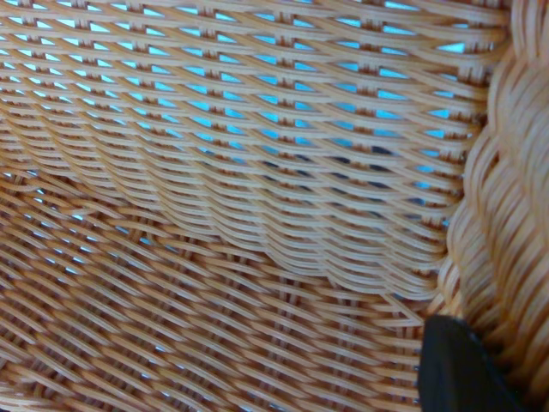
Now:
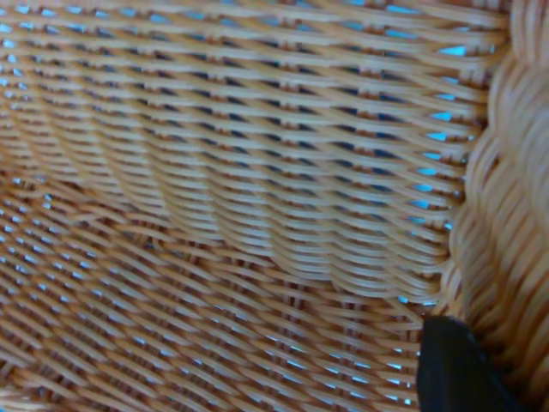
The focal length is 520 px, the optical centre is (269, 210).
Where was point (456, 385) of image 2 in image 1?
on the gripper
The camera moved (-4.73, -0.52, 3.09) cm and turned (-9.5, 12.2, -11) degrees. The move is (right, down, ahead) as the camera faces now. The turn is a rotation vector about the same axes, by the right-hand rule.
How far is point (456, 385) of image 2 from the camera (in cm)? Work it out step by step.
Match in image 1: it moves with the camera, so can't triangulate
Estimated depth ~ 9.3 cm
